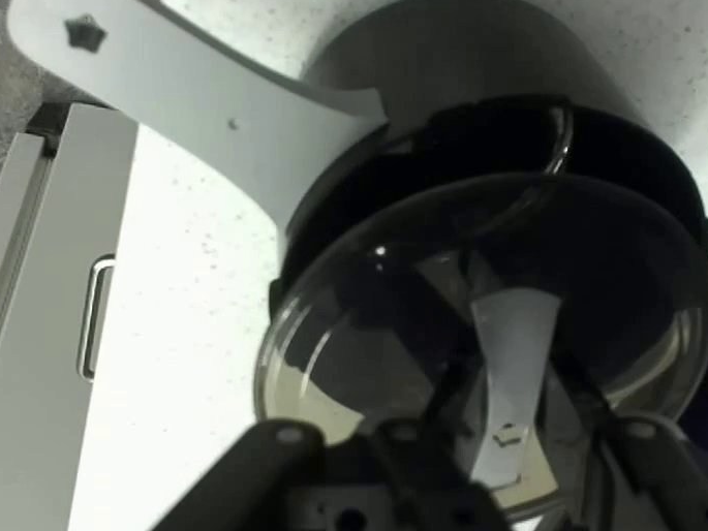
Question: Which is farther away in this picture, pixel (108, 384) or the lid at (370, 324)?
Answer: Looks like pixel (108, 384).

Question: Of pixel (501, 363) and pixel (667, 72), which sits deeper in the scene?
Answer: The farther one is pixel (667, 72).

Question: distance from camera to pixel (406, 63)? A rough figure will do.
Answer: 19 cm or so.

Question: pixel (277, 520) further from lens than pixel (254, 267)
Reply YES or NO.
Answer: NO

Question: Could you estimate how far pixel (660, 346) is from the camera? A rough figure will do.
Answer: 18 cm, roughly.

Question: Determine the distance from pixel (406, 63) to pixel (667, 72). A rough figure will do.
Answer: ~12 cm

